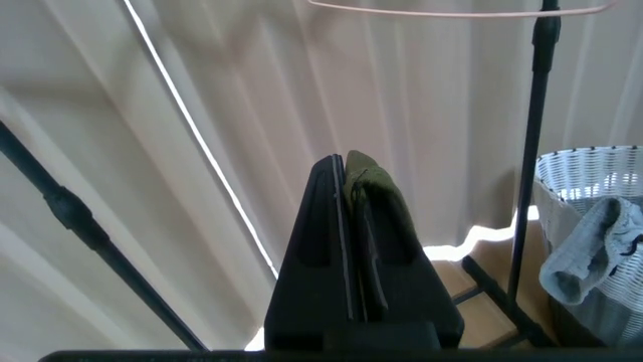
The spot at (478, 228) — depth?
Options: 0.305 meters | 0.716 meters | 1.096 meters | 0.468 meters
1.096 meters

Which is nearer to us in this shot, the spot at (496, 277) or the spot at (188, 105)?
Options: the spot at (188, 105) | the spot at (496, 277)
the spot at (188, 105)

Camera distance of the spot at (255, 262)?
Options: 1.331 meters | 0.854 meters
0.854 meters

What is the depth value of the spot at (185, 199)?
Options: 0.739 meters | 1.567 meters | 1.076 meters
0.739 meters

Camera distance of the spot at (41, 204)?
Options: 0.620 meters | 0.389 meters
0.620 meters

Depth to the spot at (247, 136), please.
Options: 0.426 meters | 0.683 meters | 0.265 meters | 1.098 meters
0.683 meters

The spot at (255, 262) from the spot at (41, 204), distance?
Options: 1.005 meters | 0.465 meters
0.465 meters

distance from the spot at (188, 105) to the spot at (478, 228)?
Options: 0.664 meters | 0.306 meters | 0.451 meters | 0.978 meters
0.978 meters

